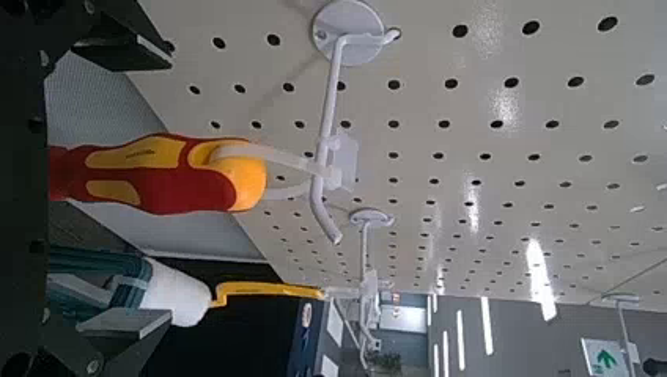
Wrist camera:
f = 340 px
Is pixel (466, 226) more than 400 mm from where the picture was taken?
No
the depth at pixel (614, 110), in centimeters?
~17.4 cm
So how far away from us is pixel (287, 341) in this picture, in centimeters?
~147.4 cm
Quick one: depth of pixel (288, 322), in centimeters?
~152.4 cm
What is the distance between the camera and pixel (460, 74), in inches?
~6.6 in
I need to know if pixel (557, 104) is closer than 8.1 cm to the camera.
No
